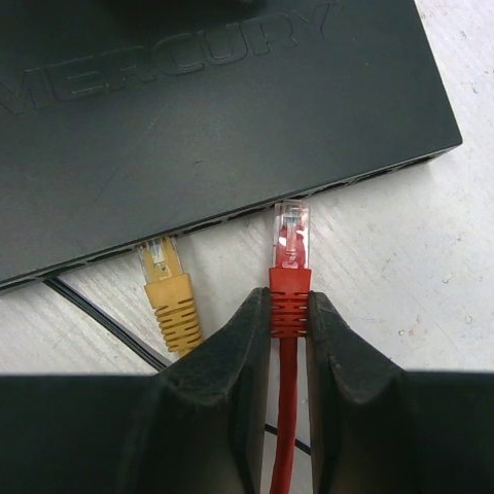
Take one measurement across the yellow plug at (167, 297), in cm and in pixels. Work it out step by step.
Actual size ≈ 1.3 cm
Edge pixels: (150, 305), (191, 288)
Size in the image = √((191 - 150)² + (305 - 288)²) = 44 px
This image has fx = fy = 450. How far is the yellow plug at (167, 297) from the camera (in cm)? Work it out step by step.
Depth = focal length × actual size / size in the image = 450 × 1.3 / 44 = 13.3 cm
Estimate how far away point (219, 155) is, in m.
0.131
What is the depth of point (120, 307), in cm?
14.8
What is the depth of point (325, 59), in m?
0.139
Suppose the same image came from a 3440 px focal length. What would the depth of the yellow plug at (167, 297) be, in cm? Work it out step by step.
Depth = focal length × actual size / size in the image = 3440 × 1.3 / 44 = 101.6 cm
